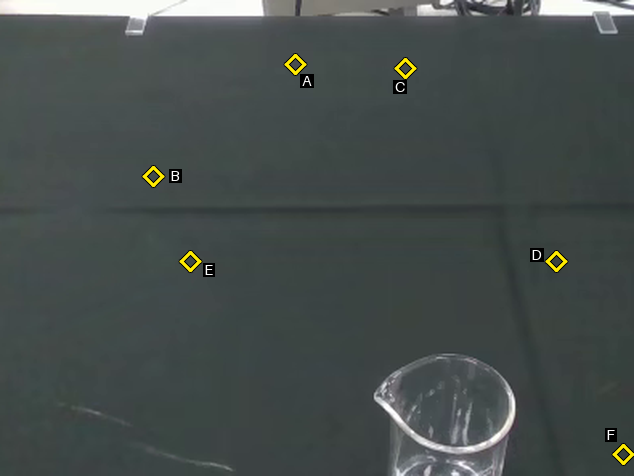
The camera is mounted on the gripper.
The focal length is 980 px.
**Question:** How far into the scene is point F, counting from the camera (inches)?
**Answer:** 24.2

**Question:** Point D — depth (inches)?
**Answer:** 29.9

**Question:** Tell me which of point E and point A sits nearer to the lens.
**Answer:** point E

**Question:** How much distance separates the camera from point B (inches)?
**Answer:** 33.4

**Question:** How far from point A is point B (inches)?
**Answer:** 8.7

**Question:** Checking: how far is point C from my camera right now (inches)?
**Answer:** 38.9

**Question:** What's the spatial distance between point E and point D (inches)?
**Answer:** 11.2

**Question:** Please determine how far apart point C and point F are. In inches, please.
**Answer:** 19.5

